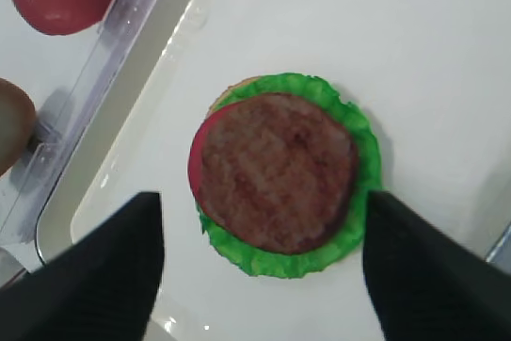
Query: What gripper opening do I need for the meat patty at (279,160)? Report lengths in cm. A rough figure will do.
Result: 9
